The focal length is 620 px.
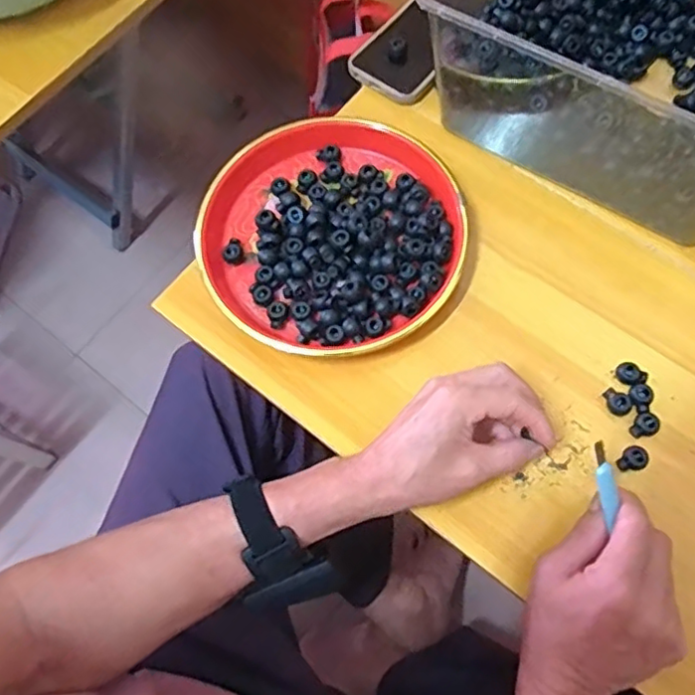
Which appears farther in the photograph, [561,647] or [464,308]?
[464,308]

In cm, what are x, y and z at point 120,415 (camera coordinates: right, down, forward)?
(-35.5, 10.6, 98.0)

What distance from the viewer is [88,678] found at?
1.183 feet

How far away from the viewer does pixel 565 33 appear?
53.7cm

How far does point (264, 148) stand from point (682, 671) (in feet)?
1.67

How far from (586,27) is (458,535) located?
0.45 meters

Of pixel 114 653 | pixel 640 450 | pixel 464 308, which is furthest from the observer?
pixel 464 308

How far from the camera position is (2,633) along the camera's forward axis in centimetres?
32.6

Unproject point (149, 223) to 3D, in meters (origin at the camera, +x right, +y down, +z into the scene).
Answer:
(-0.345, -0.217, 1.083)

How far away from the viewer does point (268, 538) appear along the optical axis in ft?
1.29

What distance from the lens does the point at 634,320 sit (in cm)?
51.8

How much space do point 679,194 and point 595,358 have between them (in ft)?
0.45

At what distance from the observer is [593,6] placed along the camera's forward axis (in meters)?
0.55

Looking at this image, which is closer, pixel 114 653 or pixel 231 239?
pixel 114 653

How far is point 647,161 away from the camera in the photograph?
463 millimetres

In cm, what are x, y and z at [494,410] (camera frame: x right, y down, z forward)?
(9.5, 4.0, 39.8)

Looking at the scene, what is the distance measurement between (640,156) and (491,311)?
16.4 cm

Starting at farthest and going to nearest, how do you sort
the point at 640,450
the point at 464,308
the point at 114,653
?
1. the point at 464,308
2. the point at 640,450
3. the point at 114,653

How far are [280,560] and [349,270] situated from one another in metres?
0.23

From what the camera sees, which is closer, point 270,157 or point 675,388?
point 675,388

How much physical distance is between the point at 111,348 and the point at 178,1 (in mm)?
528

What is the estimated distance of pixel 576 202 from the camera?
0.52m

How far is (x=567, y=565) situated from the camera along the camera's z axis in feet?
1.28
